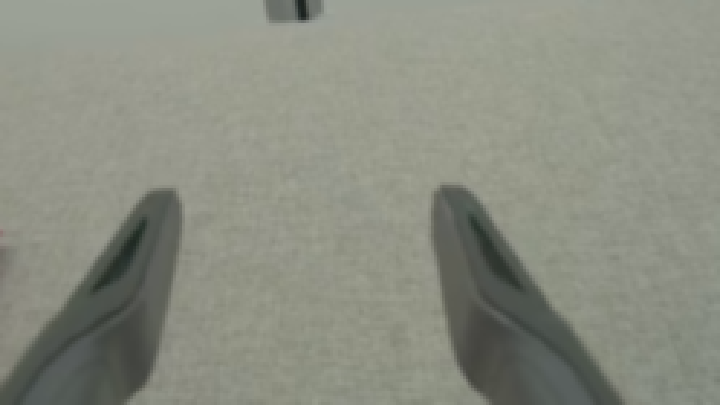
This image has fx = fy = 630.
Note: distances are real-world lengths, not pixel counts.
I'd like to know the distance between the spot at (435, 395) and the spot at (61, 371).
Approx. 13.7 cm.
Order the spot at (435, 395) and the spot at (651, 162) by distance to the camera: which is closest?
The spot at (435, 395).
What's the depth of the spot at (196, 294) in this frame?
Approx. 22.0 cm.
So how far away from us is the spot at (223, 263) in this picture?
Approx. 22.9 cm.
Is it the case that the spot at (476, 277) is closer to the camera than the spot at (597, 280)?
Yes.
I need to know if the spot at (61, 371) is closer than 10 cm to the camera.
Yes.
